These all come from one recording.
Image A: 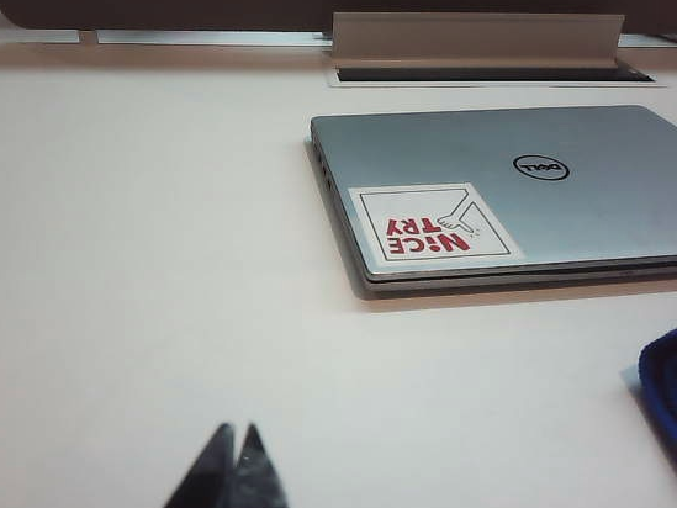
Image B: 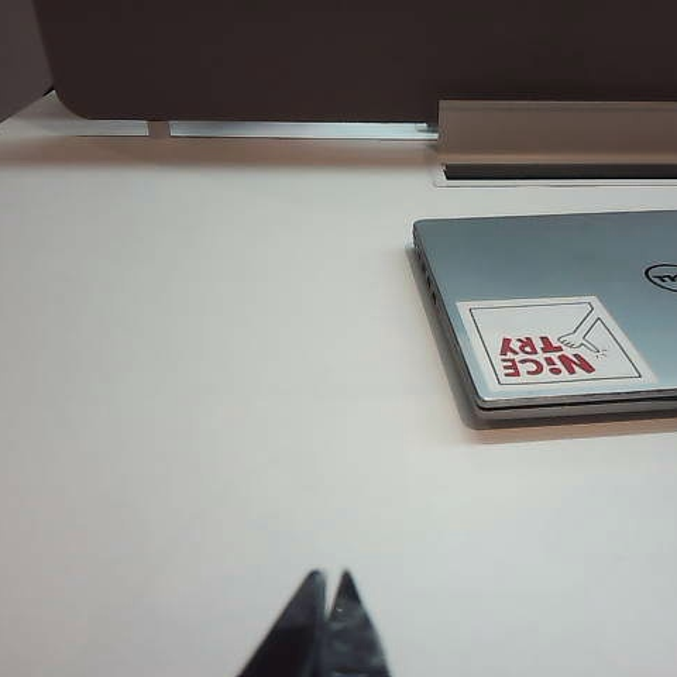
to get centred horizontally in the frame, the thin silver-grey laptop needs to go left.
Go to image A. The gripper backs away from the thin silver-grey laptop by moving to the left.
